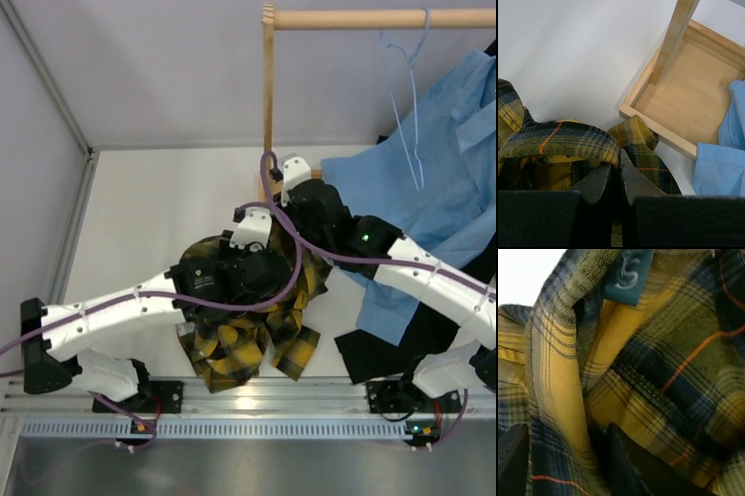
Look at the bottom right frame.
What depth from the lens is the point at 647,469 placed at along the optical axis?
97 millimetres

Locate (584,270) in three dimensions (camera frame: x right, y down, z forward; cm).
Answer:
(-1.0, -2.8, 10.1)

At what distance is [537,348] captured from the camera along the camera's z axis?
0.121m

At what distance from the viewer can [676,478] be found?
0.093m

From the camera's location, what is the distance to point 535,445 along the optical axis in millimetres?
154

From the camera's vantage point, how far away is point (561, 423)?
0.131 meters

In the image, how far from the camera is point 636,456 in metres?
0.107

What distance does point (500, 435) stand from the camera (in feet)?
0.577

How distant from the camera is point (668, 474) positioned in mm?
96

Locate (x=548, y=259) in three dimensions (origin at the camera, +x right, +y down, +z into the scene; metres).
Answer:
(-0.084, -0.131, 0.414)

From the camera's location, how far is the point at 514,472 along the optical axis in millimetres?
106
